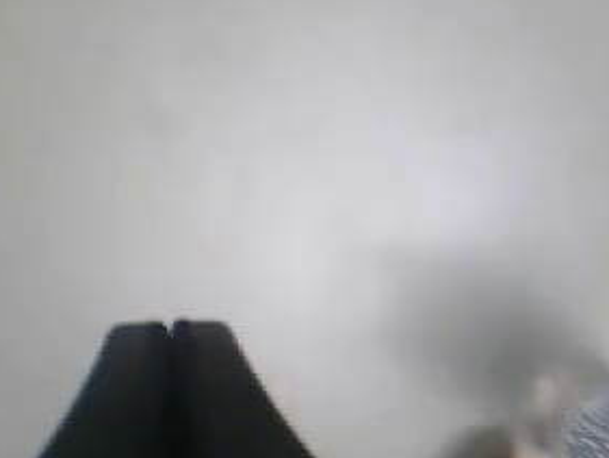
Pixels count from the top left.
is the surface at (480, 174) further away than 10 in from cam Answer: yep
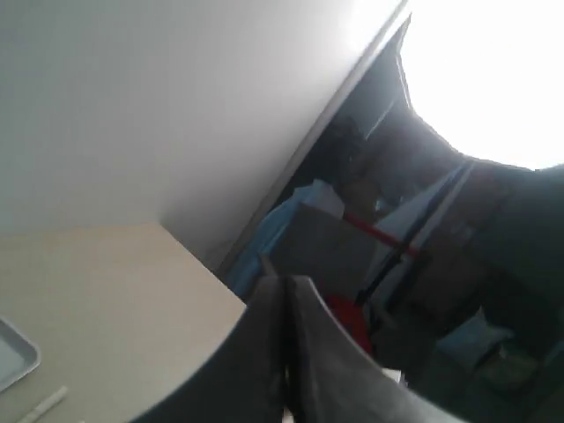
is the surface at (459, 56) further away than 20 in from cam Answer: yep
